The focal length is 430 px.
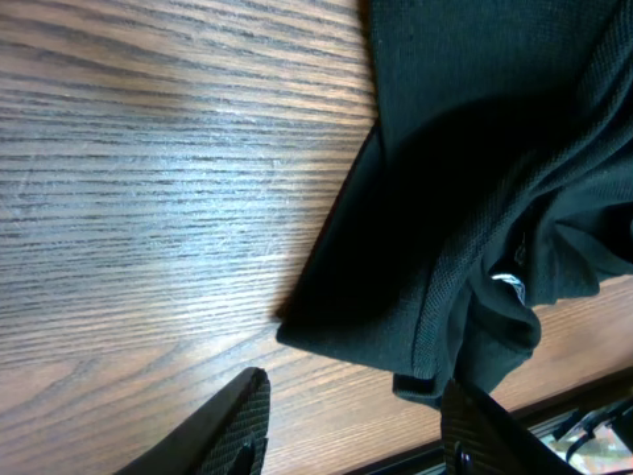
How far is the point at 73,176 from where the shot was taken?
0.11 m

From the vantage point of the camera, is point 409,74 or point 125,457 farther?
point 125,457

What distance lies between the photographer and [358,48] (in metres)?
0.11

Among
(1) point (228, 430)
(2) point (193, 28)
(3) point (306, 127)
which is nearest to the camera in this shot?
(1) point (228, 430)

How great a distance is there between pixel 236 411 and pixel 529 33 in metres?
0.11

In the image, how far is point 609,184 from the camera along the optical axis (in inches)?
5.59

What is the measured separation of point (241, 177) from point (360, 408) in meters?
0.19

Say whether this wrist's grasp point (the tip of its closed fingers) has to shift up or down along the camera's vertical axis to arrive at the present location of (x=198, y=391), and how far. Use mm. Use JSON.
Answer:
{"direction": "down", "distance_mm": 33}

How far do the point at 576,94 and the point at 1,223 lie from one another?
0.15m

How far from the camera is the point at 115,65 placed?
0.10 meters

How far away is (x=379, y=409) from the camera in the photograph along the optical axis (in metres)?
0.28

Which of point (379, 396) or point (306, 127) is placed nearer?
point (306, 127)

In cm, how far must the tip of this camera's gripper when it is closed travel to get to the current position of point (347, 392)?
15.8

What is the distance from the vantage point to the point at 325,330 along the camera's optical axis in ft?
0.51

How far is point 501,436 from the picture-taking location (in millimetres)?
62

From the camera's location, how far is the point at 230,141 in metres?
0.12

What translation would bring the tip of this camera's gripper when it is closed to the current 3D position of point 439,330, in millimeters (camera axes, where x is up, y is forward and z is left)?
(5, 36, -30)

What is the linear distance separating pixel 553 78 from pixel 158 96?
0.336ft

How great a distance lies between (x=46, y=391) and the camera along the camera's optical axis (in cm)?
15.8

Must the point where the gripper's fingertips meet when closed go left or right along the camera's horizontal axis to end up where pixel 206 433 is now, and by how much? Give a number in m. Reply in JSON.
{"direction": "left", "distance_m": 0.025}

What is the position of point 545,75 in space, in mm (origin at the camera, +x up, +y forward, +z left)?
(44, 111, -63)

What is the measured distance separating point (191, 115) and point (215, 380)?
12.3 centimetres

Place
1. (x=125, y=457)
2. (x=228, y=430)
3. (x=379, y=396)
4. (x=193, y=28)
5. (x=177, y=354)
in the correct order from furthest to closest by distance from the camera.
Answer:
(x=379, y=396) → (x=125, y=457) → (x=177, y=354) → (x=193, y=28) → (x=228, y=430)

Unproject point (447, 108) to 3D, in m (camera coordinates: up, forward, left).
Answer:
(0.038, 0.122, -0.039)

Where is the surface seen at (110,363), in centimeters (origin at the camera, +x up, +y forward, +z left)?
(-4.5, 16.0, 7.3)

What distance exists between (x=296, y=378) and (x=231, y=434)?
0.15 m

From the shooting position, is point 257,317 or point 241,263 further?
point 257,317
